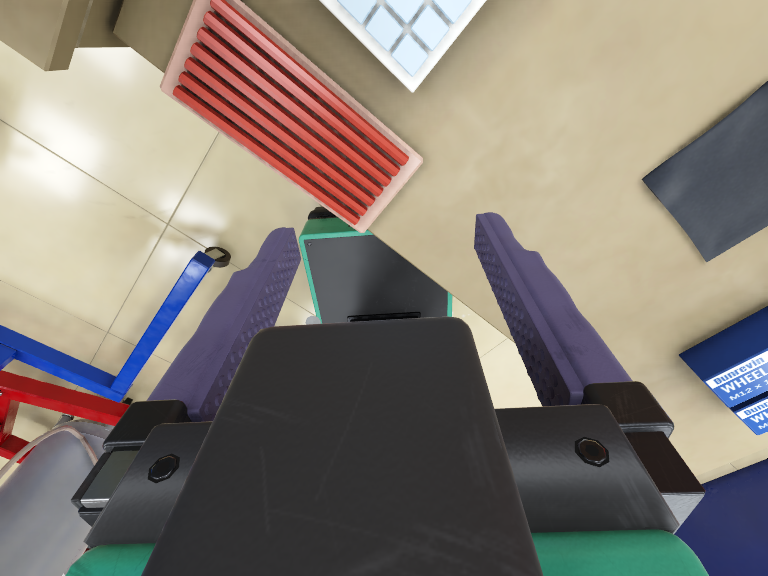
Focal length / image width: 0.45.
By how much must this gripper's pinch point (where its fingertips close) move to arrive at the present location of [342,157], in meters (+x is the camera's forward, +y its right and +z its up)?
(0.185, -0.041, 0.103)

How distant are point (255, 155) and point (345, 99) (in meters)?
0.10

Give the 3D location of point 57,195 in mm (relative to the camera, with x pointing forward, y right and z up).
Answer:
(1118, -1003, 284)

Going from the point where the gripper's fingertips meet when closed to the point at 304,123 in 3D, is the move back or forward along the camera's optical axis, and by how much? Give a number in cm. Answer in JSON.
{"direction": "forward", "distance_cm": 17.4}

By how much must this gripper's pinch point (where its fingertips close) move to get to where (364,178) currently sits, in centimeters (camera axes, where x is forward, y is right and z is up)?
(19.3, -2.0, 8.5)

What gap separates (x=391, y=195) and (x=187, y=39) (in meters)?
0.22

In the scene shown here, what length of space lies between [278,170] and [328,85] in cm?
9.1

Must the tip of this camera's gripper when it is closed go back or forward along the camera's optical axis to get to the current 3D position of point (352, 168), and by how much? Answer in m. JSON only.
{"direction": "forward", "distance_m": 0.188}

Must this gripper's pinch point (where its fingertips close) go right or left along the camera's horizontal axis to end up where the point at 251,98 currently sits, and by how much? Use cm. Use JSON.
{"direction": "left", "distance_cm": 11.8}

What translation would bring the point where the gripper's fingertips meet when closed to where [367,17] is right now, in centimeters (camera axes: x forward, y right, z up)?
(10.1, -1.3, 17.6)

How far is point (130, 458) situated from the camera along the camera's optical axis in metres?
0.07

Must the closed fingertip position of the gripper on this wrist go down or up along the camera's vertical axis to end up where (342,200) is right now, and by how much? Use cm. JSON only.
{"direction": "up", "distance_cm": 6.6}

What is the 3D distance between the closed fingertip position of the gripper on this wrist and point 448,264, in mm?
276

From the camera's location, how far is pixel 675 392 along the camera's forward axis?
553 mm

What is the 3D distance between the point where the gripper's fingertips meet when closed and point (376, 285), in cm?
83.2

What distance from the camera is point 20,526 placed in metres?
1.19

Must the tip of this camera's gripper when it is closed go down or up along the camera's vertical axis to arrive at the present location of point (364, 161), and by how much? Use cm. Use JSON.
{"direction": "up", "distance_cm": 9.9}

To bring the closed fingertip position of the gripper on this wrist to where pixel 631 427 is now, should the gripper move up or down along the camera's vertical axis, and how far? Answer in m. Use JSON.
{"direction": "down", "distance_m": 0.049}

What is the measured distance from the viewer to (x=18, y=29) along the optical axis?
26.8 cm

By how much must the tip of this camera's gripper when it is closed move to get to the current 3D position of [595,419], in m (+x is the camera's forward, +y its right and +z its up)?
(-0.107, 0.034, -0.045)
